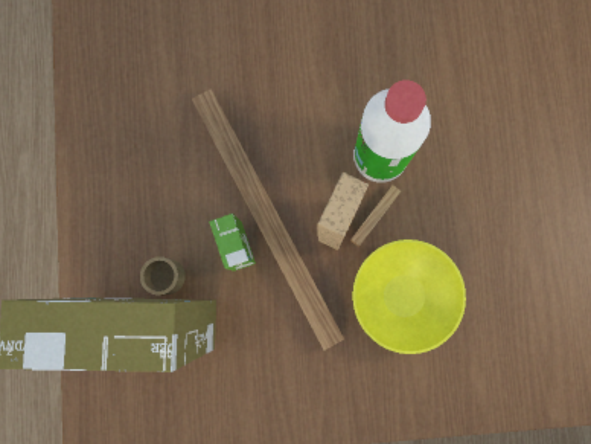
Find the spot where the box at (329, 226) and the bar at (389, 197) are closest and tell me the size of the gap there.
Roughly 0.3 inches

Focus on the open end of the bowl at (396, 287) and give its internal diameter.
Roughly 4.1 inches

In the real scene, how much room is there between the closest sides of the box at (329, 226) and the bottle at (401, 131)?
Roughly 1.4 inches

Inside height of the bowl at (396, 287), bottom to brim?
Roughly 1.3 inches

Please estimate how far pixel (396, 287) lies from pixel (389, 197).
Roughly 3.7 inches

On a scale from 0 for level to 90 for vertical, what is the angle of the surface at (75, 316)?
Roughly 0°

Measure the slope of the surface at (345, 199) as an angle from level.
Roughly 0°

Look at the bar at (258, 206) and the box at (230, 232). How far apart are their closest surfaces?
Roughly 0.5 inches

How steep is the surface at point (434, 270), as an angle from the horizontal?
Roughly 44°

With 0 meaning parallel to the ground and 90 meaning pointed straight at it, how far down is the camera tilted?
Roughly 83°

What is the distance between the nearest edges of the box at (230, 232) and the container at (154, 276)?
Roughly 1.9 inches

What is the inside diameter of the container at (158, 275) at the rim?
Roughly 1.2 inches

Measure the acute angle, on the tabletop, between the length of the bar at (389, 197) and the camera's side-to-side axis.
Roughly 52°

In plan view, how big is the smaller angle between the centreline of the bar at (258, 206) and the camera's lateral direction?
Roughly 62°

